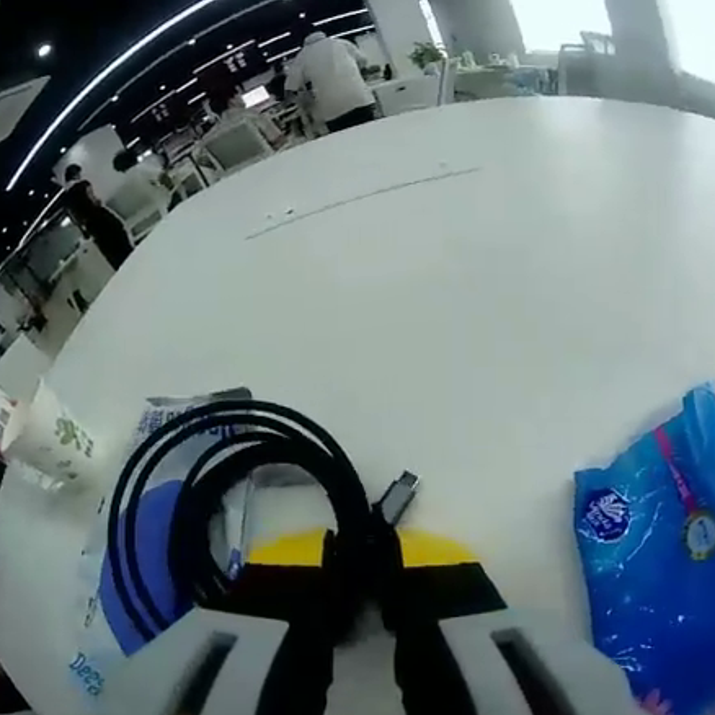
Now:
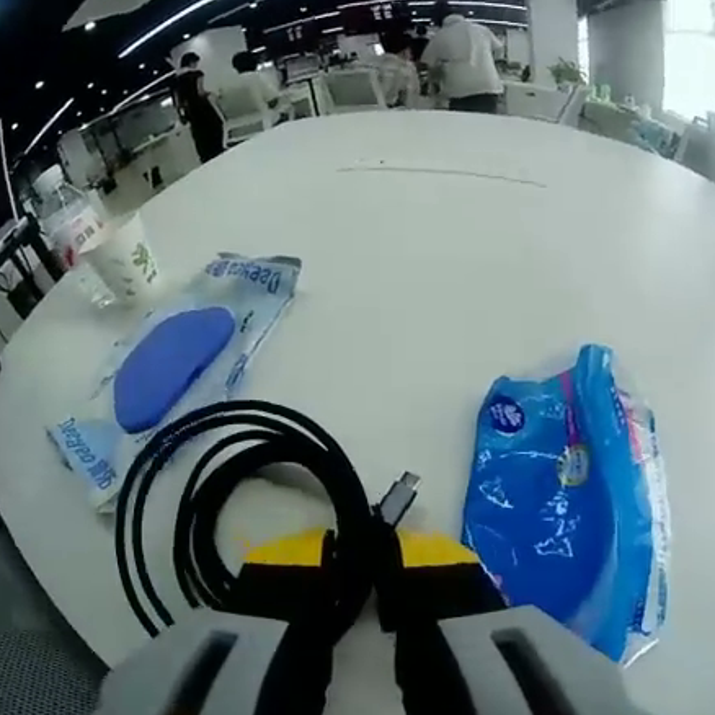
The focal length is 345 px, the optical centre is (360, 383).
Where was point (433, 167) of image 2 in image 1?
[349, 196]
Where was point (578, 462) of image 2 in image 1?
[705, 531]
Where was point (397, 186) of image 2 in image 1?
[320, 234]
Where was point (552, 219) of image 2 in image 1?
[508, 206]
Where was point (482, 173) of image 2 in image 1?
[405, 183]
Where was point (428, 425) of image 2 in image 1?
[511, 558]
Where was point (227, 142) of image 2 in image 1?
[134, 241]
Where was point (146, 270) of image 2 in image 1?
[79, 444]
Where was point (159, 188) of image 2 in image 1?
[83, 312]
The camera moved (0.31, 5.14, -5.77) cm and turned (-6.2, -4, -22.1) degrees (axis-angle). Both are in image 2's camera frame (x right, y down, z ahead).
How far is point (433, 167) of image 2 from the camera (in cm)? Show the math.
Same point in image 1: (349, 196)
Lens distortion: too large to triangulate
Depth ≈ 39.5 cm
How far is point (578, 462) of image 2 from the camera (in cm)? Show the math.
Same point in image 1: (705, 531)
Lens distortion: too large to triangulate
Depth ≈ 11.9 cm
